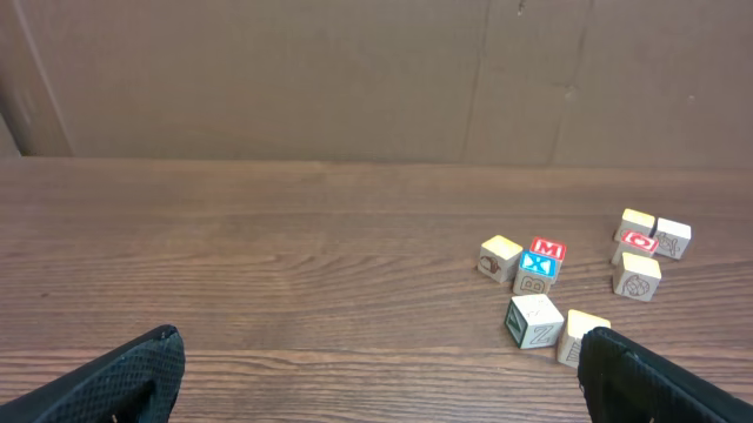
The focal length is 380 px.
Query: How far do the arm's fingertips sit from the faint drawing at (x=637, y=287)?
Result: My estimate: 35.5cm.
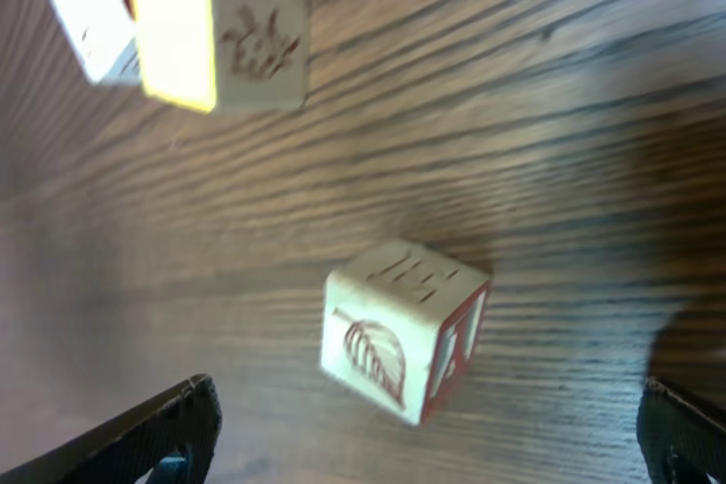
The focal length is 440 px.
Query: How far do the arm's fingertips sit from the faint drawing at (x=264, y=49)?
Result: My estimate: 9.3cm.
